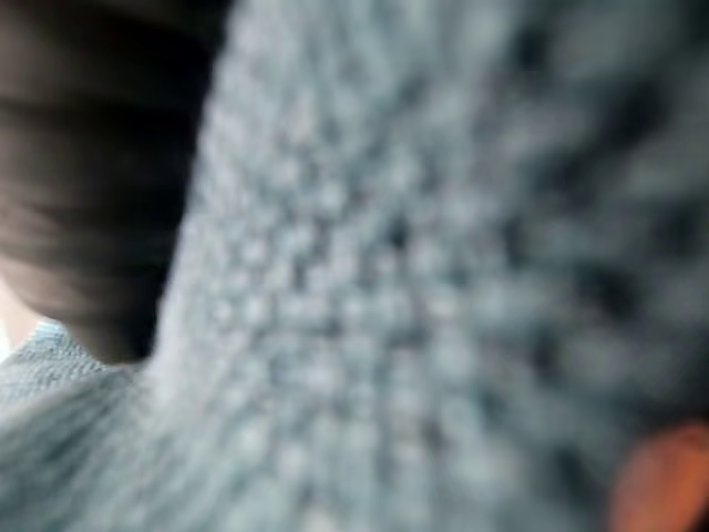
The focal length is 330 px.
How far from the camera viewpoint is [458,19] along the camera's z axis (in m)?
0.018

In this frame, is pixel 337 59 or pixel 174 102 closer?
pixel 337 59

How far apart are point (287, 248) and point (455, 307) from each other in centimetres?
1.4

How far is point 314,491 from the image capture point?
0.018 metres

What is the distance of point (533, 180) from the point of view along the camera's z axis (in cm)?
1.8

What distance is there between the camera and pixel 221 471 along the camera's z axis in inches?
0.87

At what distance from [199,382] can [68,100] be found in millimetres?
26

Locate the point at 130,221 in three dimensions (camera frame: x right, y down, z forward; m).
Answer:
(-0.036, -0.010, 0.057)

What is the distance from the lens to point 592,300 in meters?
0.014

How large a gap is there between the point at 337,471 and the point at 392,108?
2.2 centimetres

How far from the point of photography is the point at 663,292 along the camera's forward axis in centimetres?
1.4

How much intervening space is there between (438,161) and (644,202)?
0.034 ft

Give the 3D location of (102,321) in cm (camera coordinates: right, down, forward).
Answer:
(-4.9, 0.8, 6.8)

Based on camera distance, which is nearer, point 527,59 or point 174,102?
point 527,59

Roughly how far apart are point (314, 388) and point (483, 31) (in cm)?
2.4

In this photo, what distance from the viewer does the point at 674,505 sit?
16 millimetres

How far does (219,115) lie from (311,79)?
0.012 metres

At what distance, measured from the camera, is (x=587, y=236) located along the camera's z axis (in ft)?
0.052

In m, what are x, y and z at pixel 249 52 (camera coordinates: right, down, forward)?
(-0.007, -0.016, 0.024)

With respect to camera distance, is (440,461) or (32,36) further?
(32,36)

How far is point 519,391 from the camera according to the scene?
13 millimetres
